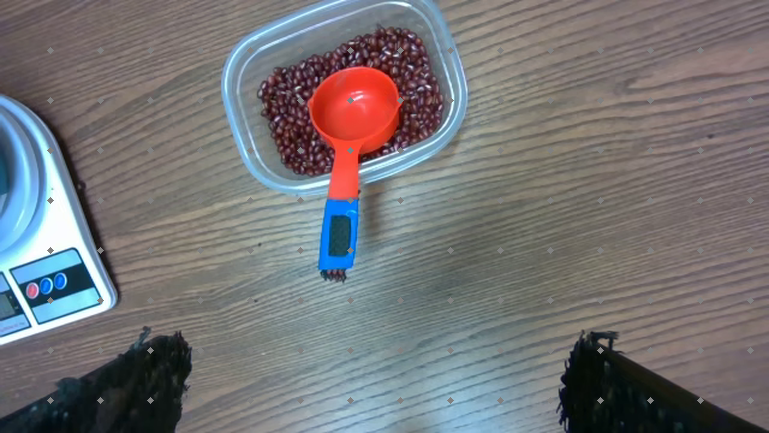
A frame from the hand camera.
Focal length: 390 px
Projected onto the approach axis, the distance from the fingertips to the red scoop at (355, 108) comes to 23 cm.
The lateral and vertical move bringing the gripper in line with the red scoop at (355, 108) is 2 cm left and 2 cm up.
